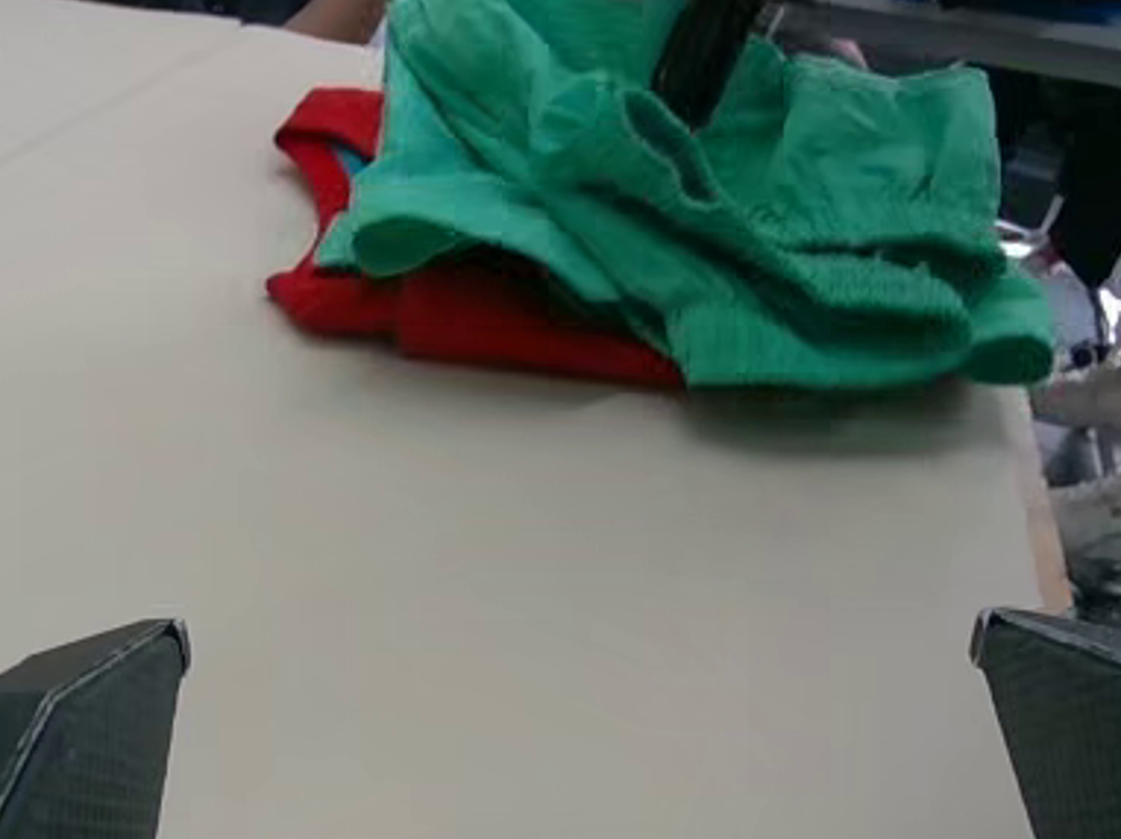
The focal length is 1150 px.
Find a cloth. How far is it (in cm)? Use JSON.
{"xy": [802, 244], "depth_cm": 37.4}
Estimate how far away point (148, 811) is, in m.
0.092
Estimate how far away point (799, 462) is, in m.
0.340
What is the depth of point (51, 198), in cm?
45.1
